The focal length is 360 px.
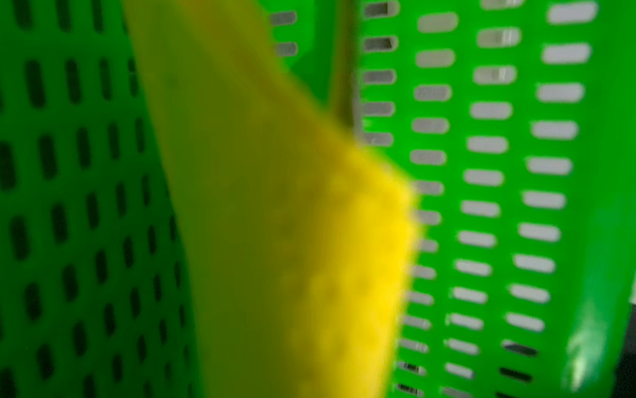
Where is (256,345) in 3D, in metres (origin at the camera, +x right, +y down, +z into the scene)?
(-0.012, 0.027, 0.072)

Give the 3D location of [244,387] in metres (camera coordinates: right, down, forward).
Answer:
(-0.015, 0.035, 0.074)

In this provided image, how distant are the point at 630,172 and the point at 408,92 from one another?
44 millimetres

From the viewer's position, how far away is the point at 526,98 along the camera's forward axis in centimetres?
8.1

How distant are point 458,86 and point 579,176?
2.9 cm

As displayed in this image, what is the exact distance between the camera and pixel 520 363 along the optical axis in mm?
94

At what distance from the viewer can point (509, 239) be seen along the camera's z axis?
0.294 ft

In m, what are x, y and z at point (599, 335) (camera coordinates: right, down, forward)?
(0.058, 0.026, 0.088)

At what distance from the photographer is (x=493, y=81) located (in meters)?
0.08

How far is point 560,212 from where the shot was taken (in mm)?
84

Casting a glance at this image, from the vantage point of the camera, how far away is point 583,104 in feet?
0.25

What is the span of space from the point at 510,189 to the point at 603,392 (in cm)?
4.5

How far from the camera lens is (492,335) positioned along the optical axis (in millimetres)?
96

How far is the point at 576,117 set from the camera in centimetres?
7.9

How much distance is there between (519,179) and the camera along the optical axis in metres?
0.09

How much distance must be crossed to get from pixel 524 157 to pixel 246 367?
71 millimetres
